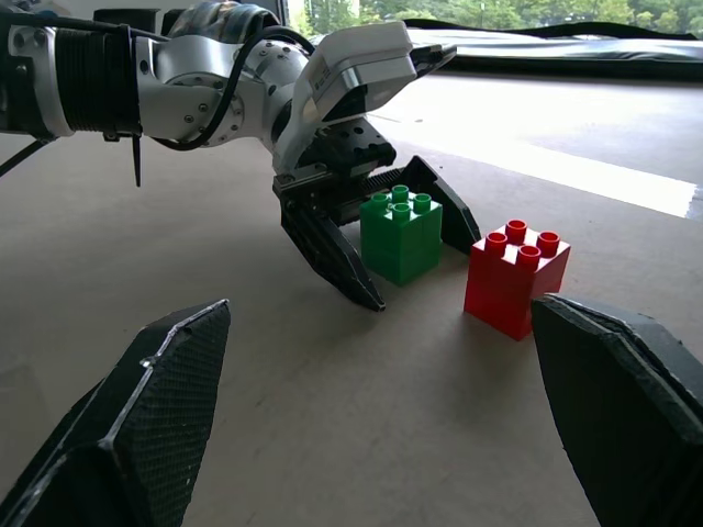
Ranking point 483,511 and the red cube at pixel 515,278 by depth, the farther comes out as the red cube at pixel 515,278.
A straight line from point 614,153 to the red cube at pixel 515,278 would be 24.4 centimeters long.
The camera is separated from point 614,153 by 34.7 centimeters.
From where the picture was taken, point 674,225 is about 25.9 centimeters away.
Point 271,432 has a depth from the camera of 16.0 centimeters.
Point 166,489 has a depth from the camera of 6.7 centimeters.
